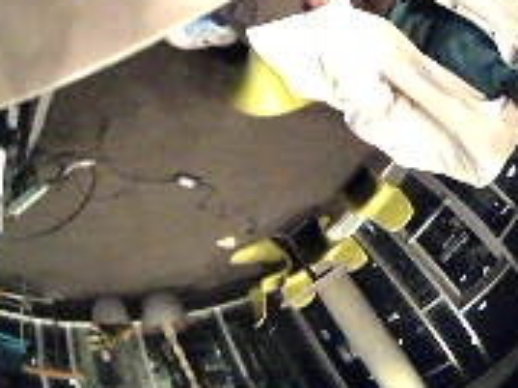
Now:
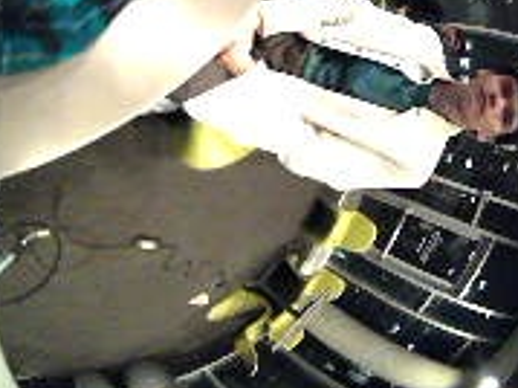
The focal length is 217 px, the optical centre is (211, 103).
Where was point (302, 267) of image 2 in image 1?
[330, 231]
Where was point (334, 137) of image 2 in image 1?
[410, 105]
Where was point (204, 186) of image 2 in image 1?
[252, 132]
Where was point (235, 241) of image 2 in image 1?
[273, 192]
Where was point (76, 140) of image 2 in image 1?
[88, 61]
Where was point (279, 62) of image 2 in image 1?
[360, 2]
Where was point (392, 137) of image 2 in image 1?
[470, 122]
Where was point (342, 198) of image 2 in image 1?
[388, 169]
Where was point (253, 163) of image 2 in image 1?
[308, 116]
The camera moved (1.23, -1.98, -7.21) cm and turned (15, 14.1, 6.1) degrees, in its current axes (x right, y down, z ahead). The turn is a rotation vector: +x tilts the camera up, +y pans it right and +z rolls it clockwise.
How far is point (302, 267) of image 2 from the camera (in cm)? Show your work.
Match in image 1: (330, 231)
Lens distortion: too large to triangulate
Estimated depth ≈ 248.6 cm
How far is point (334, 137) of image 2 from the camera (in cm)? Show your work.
Match in image 1: (410, 105)
Lens distortion: too large to triangulate
Estimated depth ≈ 48.4 cm
